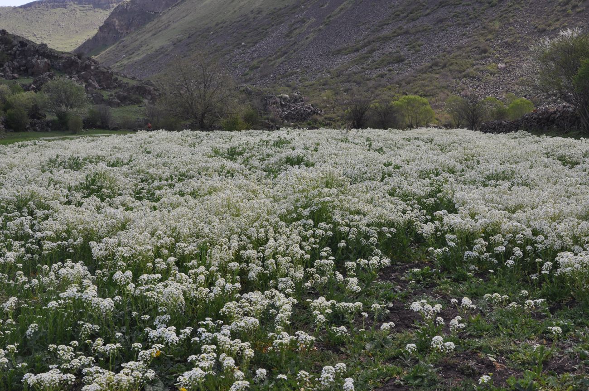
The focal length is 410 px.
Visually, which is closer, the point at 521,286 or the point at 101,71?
the point at 521,286

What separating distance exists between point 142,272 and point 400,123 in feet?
131

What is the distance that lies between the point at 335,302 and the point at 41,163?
15.6 metres

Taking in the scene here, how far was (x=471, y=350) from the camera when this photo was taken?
17.0 feet

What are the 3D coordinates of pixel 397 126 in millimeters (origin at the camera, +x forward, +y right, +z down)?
(42438, 10732, -7249)

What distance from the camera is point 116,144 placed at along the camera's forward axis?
21.8 m

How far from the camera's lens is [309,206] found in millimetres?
10070

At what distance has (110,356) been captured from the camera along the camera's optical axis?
4.80 m

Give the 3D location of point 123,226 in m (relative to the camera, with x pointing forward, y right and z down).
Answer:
(9.44, -3.97, 0.73)

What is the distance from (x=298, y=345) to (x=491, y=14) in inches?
3413

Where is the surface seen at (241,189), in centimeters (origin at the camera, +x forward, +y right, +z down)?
(1219, -160, -18)

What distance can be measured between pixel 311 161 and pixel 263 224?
7.23m

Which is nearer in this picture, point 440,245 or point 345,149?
point 440,245

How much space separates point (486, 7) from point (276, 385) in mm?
90637

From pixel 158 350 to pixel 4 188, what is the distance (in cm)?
1078

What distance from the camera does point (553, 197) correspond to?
9.70 metres

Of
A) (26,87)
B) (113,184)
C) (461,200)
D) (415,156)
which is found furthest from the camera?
(26,87)

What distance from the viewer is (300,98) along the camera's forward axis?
60.1 meters

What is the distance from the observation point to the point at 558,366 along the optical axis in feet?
15.7

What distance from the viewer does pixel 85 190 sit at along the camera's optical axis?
1276 centimetres

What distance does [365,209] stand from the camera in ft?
31.1

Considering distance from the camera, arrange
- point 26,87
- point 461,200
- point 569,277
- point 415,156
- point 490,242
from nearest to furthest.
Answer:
point 569,277 < point 490,242 < point 461,200 < point 415,156 < point 26,87

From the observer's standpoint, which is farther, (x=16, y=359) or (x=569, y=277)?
(x=569, y=277)
